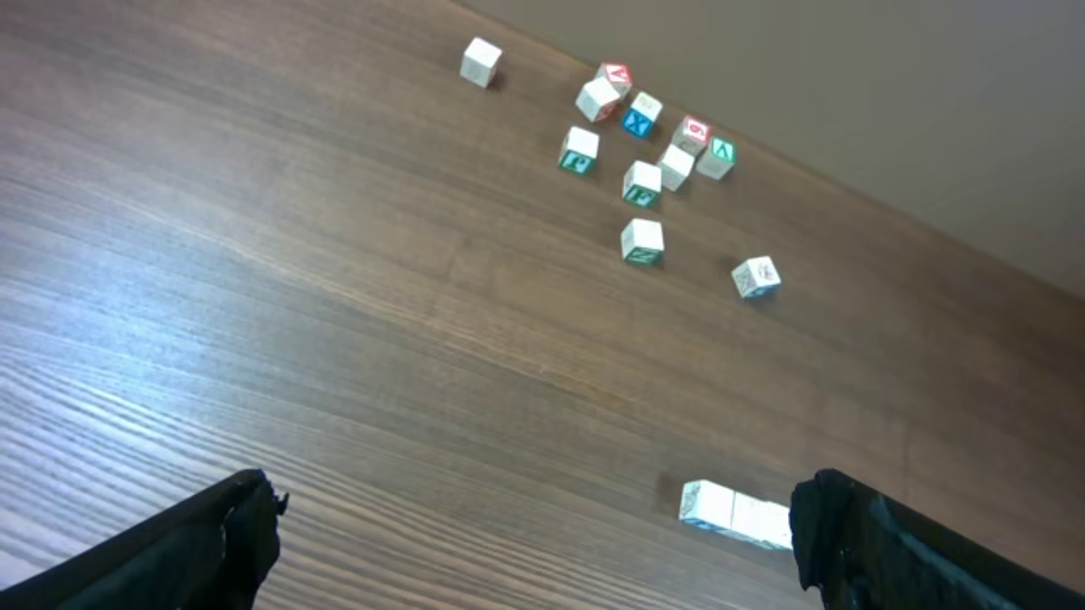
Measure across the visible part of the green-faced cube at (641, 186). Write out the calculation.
True size ≈ 4.4 cm
Opposite edges: (641, 161), (641, 205)
Size in pixels = 205 − 161 = 44 px
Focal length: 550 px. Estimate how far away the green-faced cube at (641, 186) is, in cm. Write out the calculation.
Distance = focal length × true size / size in pixels = 550 × 4.4 / 44 = 55.0 cm
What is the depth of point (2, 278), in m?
0.370
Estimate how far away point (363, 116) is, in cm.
51.7
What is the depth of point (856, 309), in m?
0.613
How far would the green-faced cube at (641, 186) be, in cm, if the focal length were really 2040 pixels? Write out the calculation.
Distance = focal length × true size / size in pixels = 2040 × 4.4 / 44 = 204.0 cm
